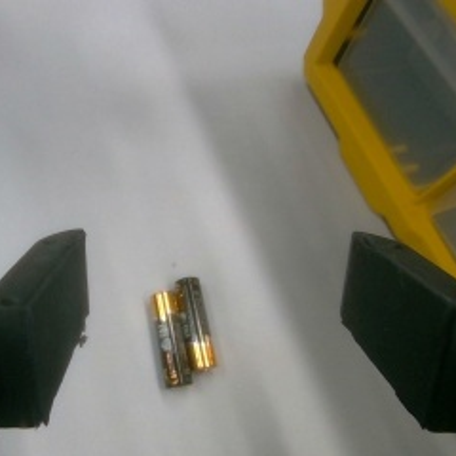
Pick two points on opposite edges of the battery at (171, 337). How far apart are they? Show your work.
Actual size ≈ 4.7 cm
Edges: (165, 291), (179, 385)
Apparent size = √((179 − 165)² + (385 − 291)²) = 95 px
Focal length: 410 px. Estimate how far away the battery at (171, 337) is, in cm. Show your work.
Depth = focal length × actual size / apparent size = 410 × 4.7 / 95 = 20.3 cm
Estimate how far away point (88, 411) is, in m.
0.198
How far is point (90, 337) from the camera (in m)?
0.214
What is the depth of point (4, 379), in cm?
6.6
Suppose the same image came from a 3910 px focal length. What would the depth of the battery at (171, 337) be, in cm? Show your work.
Depth = focal length × actual size / apparent size = 3910 × 4.7 / 95 = 193.4 cm
